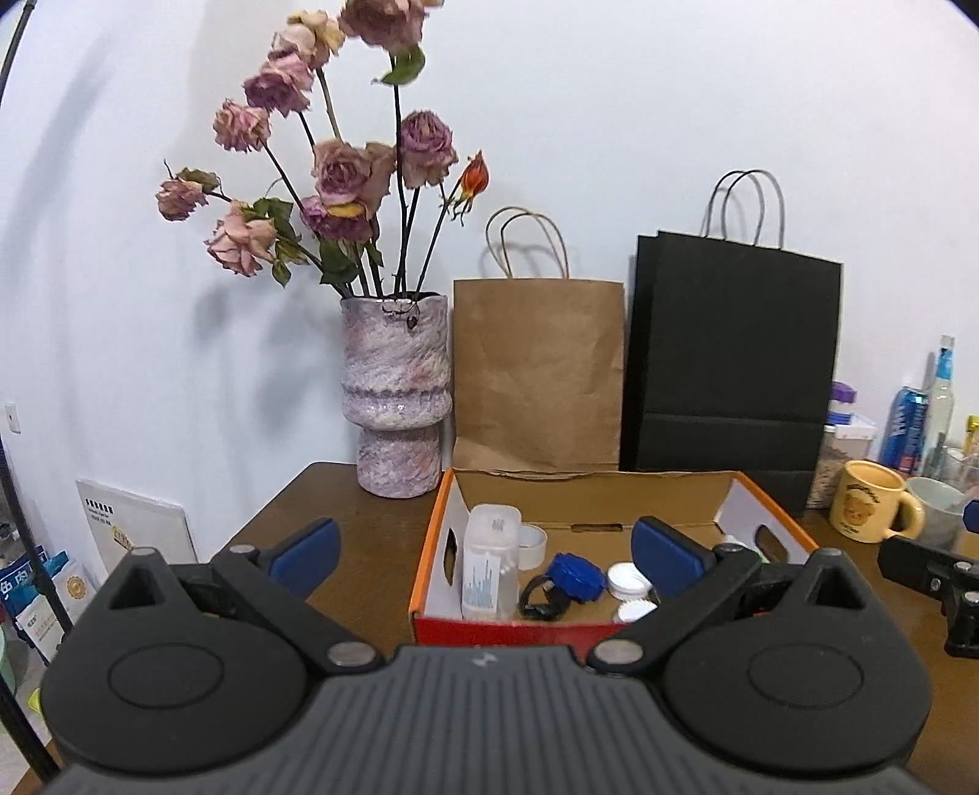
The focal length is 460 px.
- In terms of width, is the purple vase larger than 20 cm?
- no
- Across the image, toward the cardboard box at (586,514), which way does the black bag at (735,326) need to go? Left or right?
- left
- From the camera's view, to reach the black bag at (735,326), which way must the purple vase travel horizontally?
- right
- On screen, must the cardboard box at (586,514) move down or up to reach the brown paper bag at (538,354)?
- up
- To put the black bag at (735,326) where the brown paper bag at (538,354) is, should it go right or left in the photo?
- left
